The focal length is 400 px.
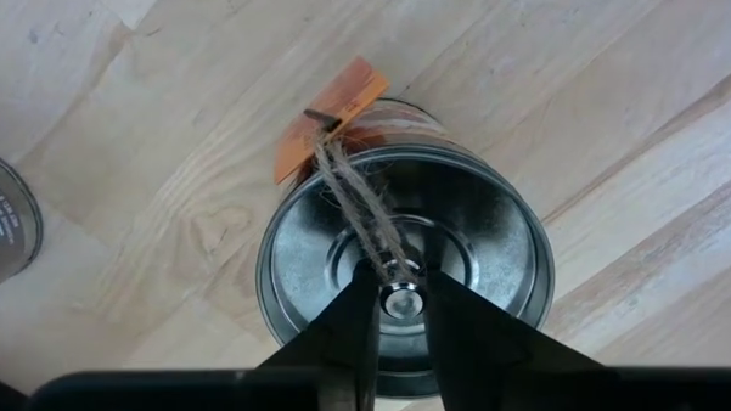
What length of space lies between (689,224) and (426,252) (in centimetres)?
18.0

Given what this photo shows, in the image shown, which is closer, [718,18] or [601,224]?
[718,18]

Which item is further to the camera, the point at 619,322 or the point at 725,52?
the point at 619,322

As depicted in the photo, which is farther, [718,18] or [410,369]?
[718,18]

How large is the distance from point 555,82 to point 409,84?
6.3cm

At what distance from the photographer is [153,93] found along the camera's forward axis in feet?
0.552

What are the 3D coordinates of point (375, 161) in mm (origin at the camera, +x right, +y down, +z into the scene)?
(2, -10, 92)

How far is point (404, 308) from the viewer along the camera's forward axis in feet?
0.311

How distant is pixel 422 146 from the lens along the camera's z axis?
0.094 m

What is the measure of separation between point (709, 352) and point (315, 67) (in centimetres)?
27.9

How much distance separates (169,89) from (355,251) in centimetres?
12.3

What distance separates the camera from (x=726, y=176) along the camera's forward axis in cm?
19.1

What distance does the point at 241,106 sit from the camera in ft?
0.563

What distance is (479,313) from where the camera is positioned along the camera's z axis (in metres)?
0.077

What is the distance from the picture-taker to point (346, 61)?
6.53 inches

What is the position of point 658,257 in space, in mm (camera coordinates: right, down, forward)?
(155, 27, 208)

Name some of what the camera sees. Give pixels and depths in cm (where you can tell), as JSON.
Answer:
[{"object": "squat silver cup", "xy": [405, 251], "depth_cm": 9.5}, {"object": "orange tag", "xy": [333, 112]}, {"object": "small socket", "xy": [399, 299], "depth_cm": 9.3}]

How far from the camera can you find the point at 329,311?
0.078m
